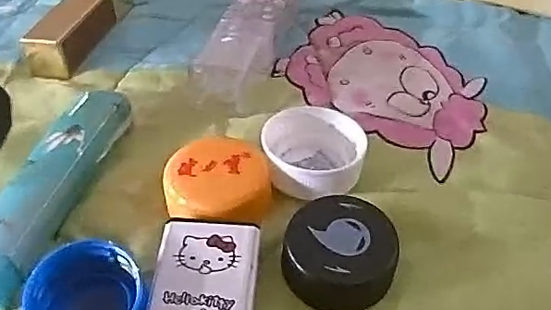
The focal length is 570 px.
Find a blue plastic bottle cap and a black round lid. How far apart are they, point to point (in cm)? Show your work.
Blue plastic bottle cap: pixel (86, 302), depth ≈ 14.0 cm
Black round lid: pixel (339, 254), depth ≈ 13.6 cm
Offset across the image ≈ 6.4 cm
Depth offset = 14.0 - 13.6 = 0.4 cm
Straight-line distance = sqrt(offset across the image^2 + depth offset^2) = sqrt(6.4^2 + 0.4^2) = 6.4 cm
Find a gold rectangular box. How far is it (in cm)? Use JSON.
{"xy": [76, 26], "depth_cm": 20.7}
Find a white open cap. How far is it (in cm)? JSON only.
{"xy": [312, 151], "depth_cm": 16.6}
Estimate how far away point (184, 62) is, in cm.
21.0
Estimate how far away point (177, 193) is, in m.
0.153
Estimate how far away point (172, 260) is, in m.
0.140
